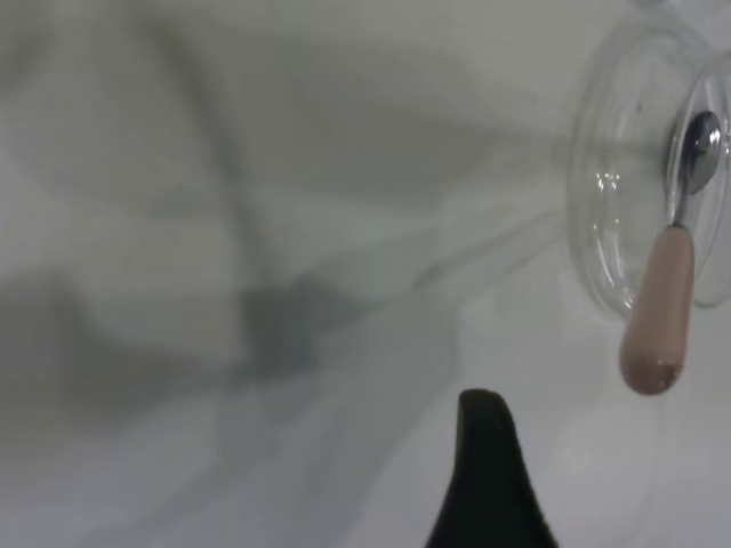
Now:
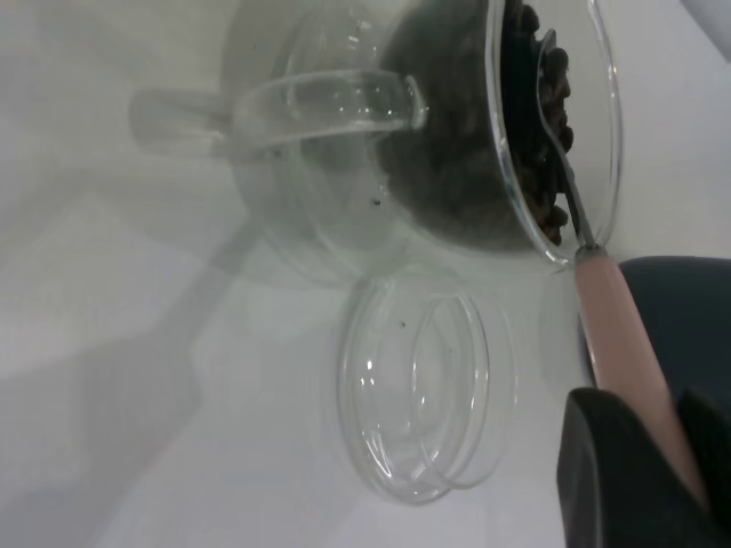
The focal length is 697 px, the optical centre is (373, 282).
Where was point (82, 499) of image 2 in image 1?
[305, 115]
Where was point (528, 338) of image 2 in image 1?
out of view
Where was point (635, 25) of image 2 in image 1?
out of view
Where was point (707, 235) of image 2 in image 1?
out of view
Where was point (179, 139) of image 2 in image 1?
out of view
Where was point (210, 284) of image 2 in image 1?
out of view
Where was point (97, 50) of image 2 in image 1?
out of view
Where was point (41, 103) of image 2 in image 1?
out of view
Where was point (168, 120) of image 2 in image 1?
out of view
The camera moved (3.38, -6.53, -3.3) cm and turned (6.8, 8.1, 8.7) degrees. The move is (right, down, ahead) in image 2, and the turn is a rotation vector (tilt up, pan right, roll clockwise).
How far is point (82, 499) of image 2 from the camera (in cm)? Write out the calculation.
Match in image 1: (305, 115)
Lens distortion: small
With the camera's turn undone = (305, 115) rotated by (-6.8, -8.1, -8.7) degrees = (188, 217)
Disparity in y = 217 − 499 = -282 px
Pixels from centre = 217 − 282 = -65 px
Depth = (focal length × move down − pixels from centre × move ahead) ÷ disparity = (697 × (-6.53) − (-65) × (-3.3)) ÷ (-282) = (-4551.41 − 214.5) ÷ (-282) = -4765.91 ÷ (-282) = 16.9 cm
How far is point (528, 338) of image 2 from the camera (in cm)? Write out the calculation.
Match in image 1: out of view, so can't triangulate
Depth by eye ≈ 36.2 cm
